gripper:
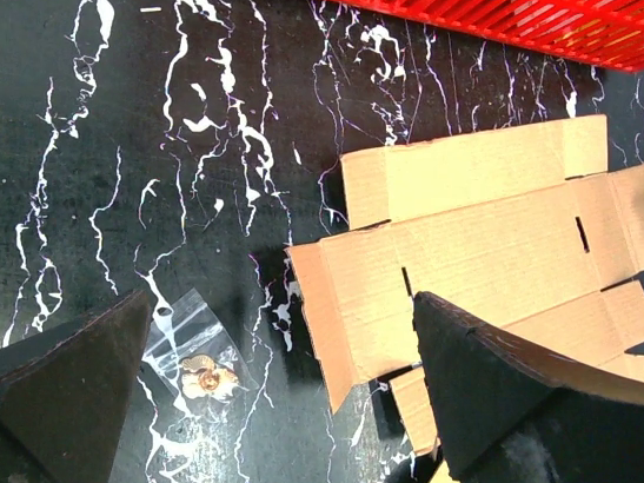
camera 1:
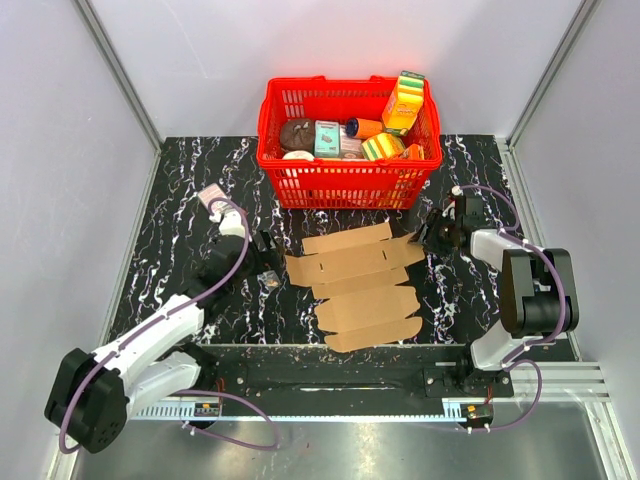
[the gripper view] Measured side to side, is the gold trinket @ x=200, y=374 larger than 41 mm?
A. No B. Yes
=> A
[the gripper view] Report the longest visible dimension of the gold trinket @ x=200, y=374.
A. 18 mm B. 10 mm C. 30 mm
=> C
